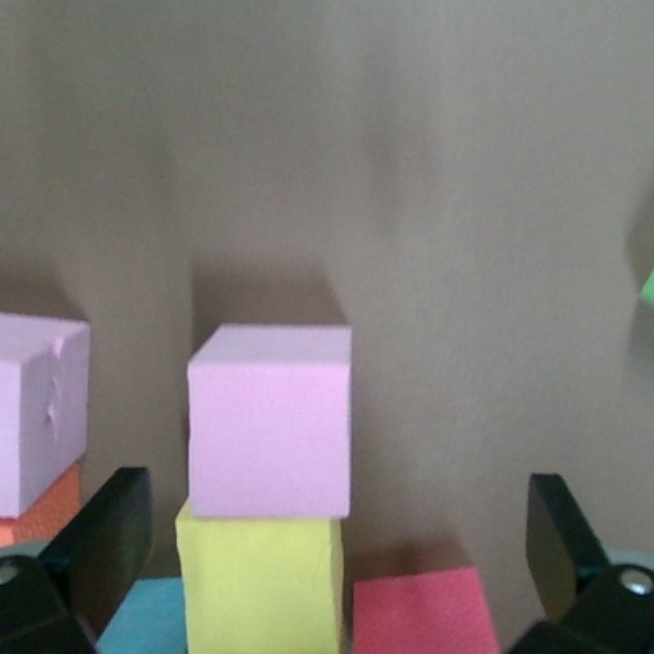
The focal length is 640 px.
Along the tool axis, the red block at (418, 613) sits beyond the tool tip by 11.1 cm.
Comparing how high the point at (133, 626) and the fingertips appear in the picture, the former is lower.
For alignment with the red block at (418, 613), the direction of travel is right.
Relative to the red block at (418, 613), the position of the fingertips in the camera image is higher.
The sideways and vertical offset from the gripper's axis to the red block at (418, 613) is 2.7 cm to the right and 10.4 cm down.
